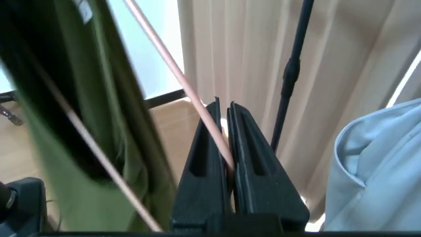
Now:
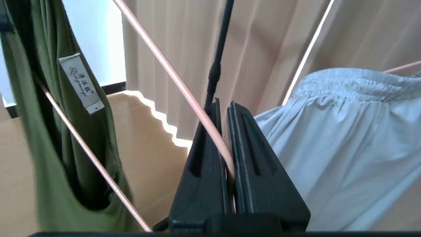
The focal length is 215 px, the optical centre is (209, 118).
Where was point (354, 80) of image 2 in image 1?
out of view
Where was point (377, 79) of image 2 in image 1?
out of view
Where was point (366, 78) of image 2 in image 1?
out of view
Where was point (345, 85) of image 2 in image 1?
out of view
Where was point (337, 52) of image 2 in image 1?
out of view
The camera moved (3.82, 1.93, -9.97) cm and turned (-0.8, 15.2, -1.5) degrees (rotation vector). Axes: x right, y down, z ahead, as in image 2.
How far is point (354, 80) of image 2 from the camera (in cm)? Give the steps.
Same point in image 1: out of view, so can't triangulate
Estimated depth ≈ 27.3 cm
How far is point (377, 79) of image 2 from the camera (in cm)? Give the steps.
Same point in image 1: out of view, so can't triangulate
Estimated depth ≈ 26.7 cm
